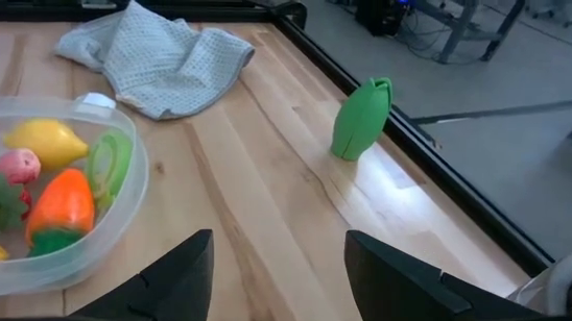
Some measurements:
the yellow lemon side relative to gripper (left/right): left
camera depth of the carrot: 22.2 cm
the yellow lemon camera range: 27.5 cm
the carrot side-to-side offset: left by 13.7 cm
